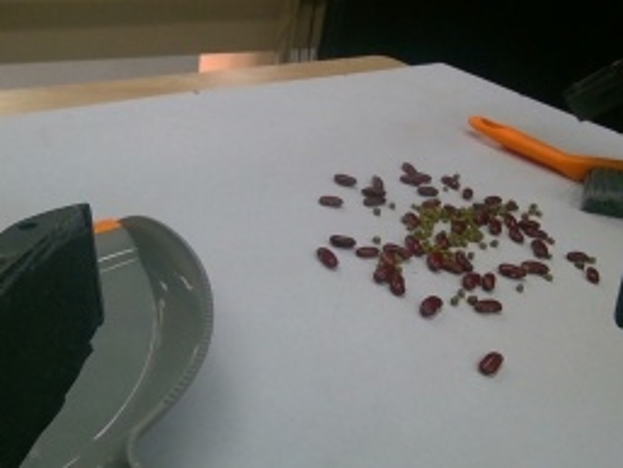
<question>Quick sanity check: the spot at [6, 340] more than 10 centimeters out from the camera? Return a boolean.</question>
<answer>false</answer>
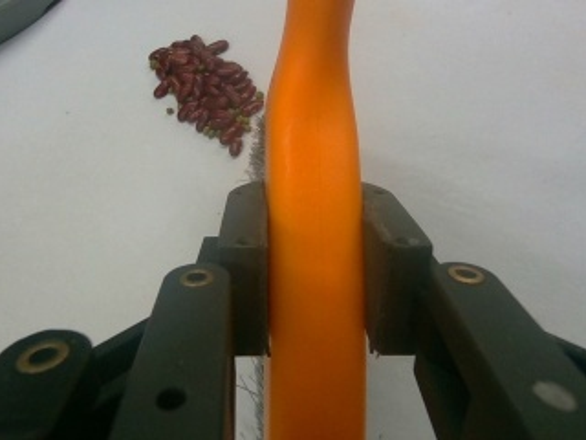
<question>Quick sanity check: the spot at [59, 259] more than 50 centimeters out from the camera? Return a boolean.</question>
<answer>false</answer>
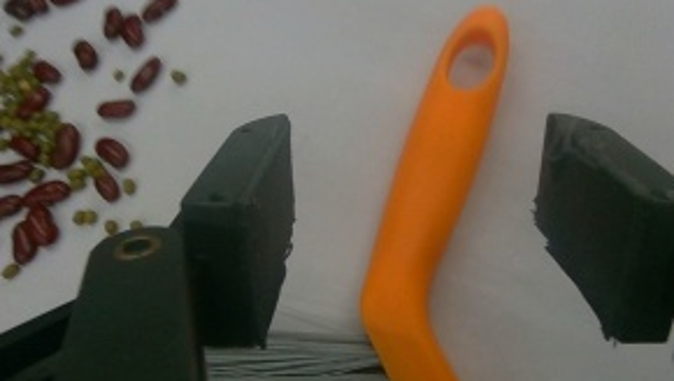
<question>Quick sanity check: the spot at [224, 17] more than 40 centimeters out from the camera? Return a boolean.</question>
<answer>false</answer>
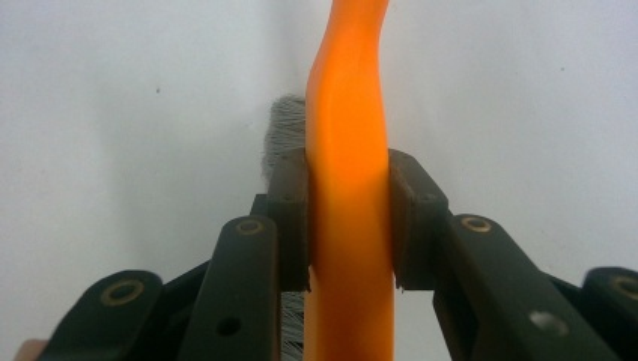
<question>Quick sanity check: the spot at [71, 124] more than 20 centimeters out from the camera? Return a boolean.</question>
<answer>false</answer>
